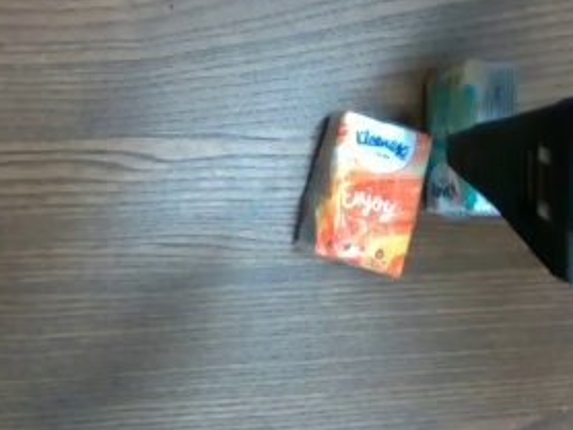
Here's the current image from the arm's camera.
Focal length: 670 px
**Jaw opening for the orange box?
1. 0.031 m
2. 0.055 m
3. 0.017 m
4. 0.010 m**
2

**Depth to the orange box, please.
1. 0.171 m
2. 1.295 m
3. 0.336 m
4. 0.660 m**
3

